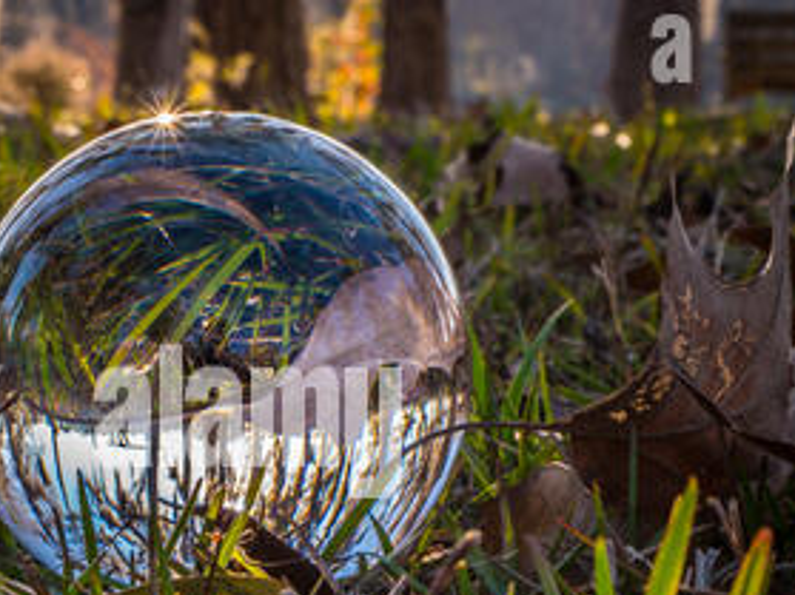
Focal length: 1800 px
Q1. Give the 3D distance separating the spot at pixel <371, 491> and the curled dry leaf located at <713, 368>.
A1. 6.0 cm

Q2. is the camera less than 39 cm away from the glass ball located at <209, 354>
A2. Yes

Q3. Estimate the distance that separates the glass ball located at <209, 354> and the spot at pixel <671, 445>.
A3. 7.7 cm

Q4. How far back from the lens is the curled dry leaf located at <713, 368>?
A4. 29.6 cm

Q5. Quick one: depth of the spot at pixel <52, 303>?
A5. 29.4 cm

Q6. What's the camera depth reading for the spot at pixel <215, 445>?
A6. 28.6 cm

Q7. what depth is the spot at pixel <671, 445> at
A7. 29.4 cm

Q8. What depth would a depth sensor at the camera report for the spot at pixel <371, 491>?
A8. 29.5 cm

